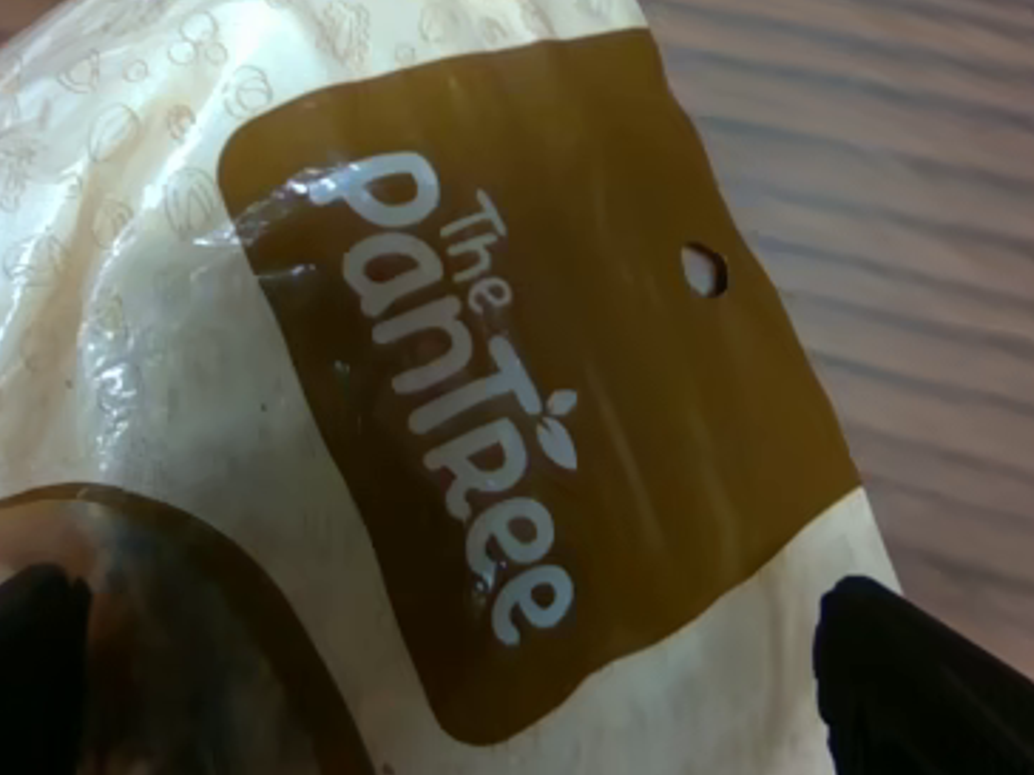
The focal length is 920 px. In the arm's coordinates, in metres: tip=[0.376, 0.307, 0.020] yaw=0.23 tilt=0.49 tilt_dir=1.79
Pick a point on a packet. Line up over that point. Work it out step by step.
Packet: at (294, 339)
Where the gripper would land: (475, 609)
Gap right in the image ≈ -0.020 m
Gap up in the image ≈ 0.029 m
Image right, in the arm's axes = (cos(yaw), sin(yaw)) = (cos(0.23), sin(0.23)) = (0.974, 0.228)
Image up, in the arm's axes = (-sin(yaw), cos(yaw)) = (-0.228, 0.974)
Move = gap right · image right + gap up · image up = -0.020 · (0.974, 0.228) + 0.029 · (-0.228, 0.974) = (-0.026, 0.024) m
New position = tip + move = (0.376, 0.307) + (-0.026, 0.024) = (0.350, 0.331) m
Distance to move = √((-0.026)² + 0.024²) = 0.035 m
Lined up already (within 0.02 m)? 0.035 ≥ 0.02, so no
